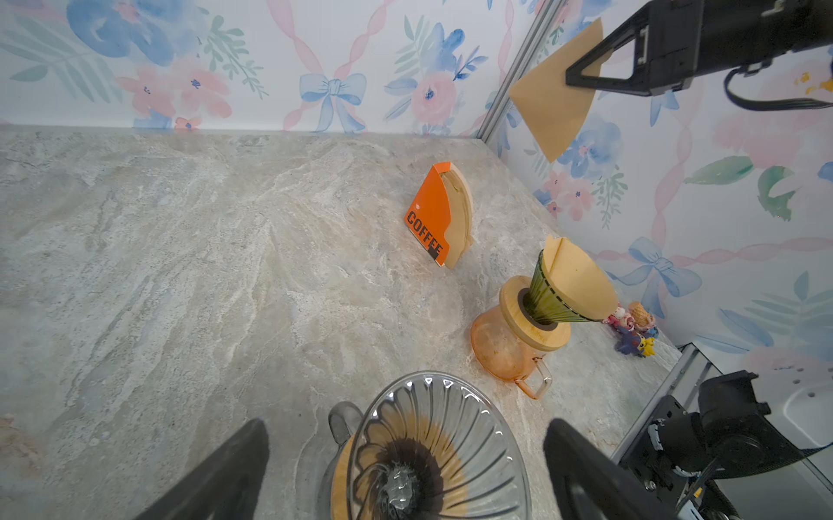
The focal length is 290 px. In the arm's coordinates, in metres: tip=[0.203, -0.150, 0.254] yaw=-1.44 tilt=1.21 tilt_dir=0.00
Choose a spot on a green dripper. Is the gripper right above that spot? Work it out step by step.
Green dripper: at (546, 297)
Spot straight below the gripper: (357, 475)
Gap right in the image ≈ 0.201 m
Gap up in the image ≈ 0.165 m
Image right, in the arm's axes = (cos(yaw), sin(yaw)) = (cos(-1.44), sin(-1.44)) = (0.130, -0.991)
Image up, in the arm's axes = (-sin(yaw), cos(yaw)) = (0.991, 0.130)
Move = gap right × image right + gap up × image up = 0.201 × (0.130, -0.991) + 0.165 × (0.991, 0.130) = (0.190, -0.178) m
New position = tip + move = (0.203, -0.150) + (0.190, -0.178) = (0.393, -0.328) m
Distance to move = √(0.190² + (-0.178)²) = 0.260 m
Lined up (within 0.02 m)? 0.260 ≥ 0.02, so no
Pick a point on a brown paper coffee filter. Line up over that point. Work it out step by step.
Brown paper coffee filter: at (550, 107)
Spot straight below the gripper: (357, 475)
Gap right in the image ≈ 0.172 m
Gap up in the image ≈ 0.328 m
Image right, in the arm's axes = (cos(yaw), sin(yaw)) = (cos(-1.44), sin(-1.44)) = (0.130, -0.991)
Image up, in the arm's axes = (-sin(yaw), cos(yaw)) = (0.991, 0.130)
Move = gap right × image right + gap up × image up = 0.172 × (0.130, -0.991) + 0.328 × (0.991, 0.130) = (0.347, -0.128) m
New position = tip + move = (0.203, -0.150) + (0.347, -0.128) = (0.550, -0.278) m
Distance to move = √(0.347² + (-0.128)²) = 0.370 m
Lined up already (within 0.02 m)? 0.370 ≥ 0.02, so no
